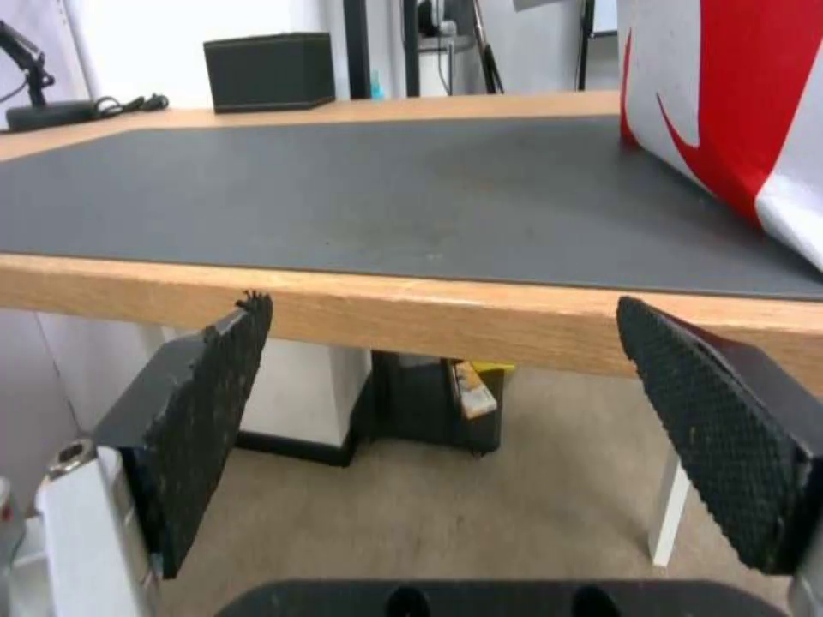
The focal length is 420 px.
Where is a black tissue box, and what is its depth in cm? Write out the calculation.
Location: (281, 71)
Opposite edges: (209, 78), (332, 68)
Size in pixels = √((332 - 209)² + (78 - 68)²) = 123 px
Physical size ≈ 22.4 cm
Distance from the camera = focal length × physical size / size in pixels = 420 × 22.4 / 123 = 76.5 cm
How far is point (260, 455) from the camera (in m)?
1.257
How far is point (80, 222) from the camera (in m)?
0.354
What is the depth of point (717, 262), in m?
0.233
